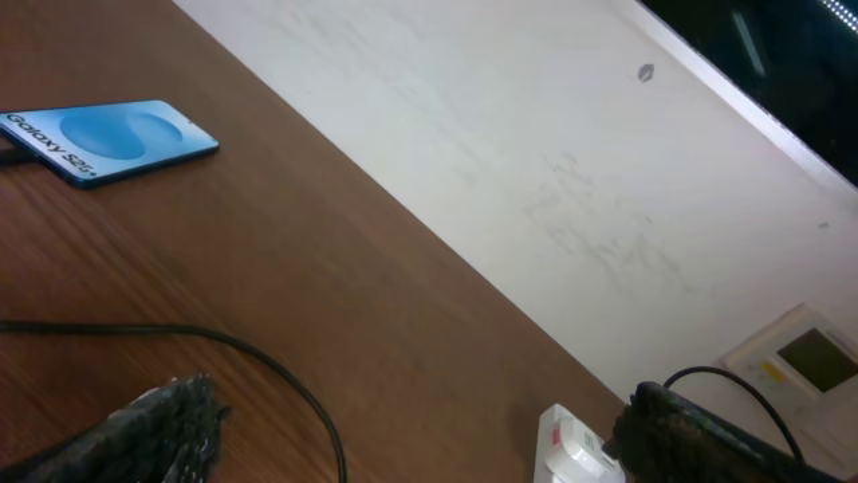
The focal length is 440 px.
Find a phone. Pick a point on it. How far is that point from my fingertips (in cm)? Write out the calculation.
Where the fingertips would meet: at (424, 400), depth ≈ 9.5 cm
Phone: at (99, 142), depth ≈ 33.2 cm
Ahead = object depth - fingertip depth = 33.2 - 9.5 = 23.7 cm
Right of the fingertips ≈ -25.1 cm
Down from the fingertips ≈ -11.0 cm
Distance = sqrt(ahead^2 + right^2 + down^2) = sqrt(23.7^2 + (-25.1)^2 + (-11.0)^2) = 36.2 cm
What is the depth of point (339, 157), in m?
0.634
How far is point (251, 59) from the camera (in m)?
0.650
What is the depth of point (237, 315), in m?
0.309
